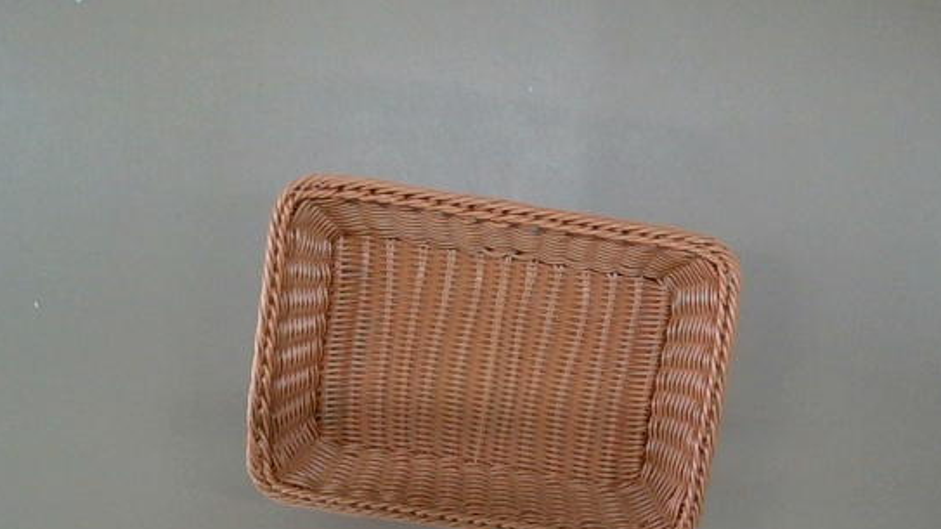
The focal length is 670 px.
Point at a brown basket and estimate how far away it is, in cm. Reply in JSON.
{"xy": [480, 363], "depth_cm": 56.2}
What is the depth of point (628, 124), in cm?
54.3
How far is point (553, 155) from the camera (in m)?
0.55
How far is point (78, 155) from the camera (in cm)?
54.2
